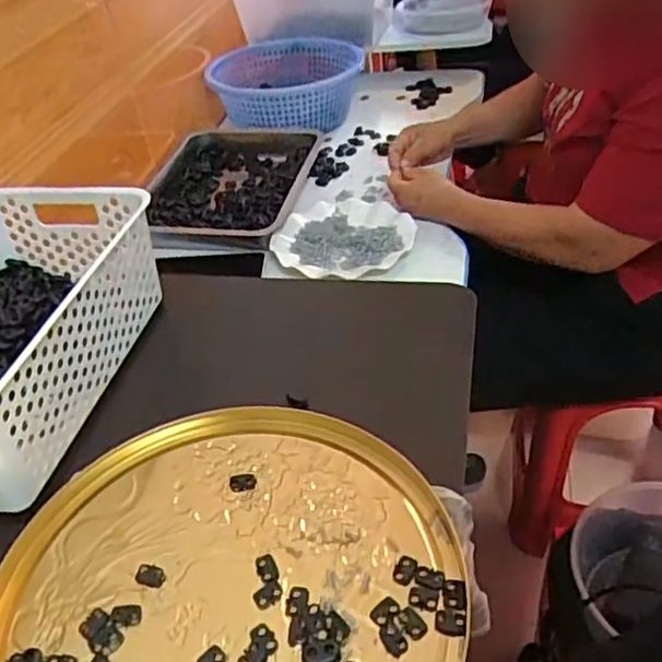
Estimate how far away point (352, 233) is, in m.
0.908
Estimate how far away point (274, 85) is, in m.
1.183
